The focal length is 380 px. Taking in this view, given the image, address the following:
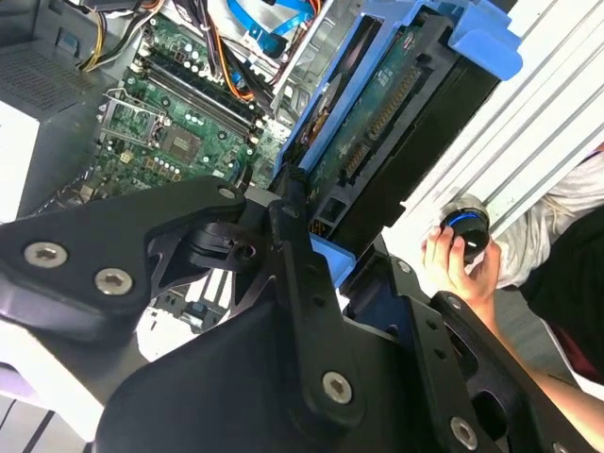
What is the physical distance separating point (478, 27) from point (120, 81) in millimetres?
444

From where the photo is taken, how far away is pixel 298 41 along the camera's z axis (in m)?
0.343

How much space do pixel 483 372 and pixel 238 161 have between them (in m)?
0.411

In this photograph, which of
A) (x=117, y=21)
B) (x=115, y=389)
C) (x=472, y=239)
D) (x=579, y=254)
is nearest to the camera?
(x=115, y=389)

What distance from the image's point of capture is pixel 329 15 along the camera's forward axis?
394mm

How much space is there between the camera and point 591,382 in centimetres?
80.4

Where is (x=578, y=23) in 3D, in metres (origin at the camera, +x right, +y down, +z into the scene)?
(0.298, -0.216, 0.396)

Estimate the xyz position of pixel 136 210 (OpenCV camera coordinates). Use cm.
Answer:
(-3.7, -0.3, 8.5)

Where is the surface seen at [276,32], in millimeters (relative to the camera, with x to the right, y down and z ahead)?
(-22, -179, 347)

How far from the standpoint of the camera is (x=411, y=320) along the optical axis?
0.092 metres

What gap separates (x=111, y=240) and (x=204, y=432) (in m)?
0.041

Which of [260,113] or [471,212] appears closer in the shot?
[260,113]

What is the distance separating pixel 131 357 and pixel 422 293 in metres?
0.085

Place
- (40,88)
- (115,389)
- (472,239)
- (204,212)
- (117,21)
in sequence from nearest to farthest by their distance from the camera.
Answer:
1. (115,389)
2. (204,212)
3. (40,88)
4. (117,21)
5. (472,239)

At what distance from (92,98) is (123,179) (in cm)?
12.6

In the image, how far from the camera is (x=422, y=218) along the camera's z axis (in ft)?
1.755

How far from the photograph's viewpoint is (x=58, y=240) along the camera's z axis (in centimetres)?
6.8

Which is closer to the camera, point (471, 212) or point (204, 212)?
point (204, 212)

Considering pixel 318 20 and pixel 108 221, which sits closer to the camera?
pixel 108 221

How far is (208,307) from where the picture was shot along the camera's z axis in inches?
18.11

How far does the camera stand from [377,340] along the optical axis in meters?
0.089

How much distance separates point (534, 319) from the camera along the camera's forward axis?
1.848 m

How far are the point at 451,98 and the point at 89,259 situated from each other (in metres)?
0.095
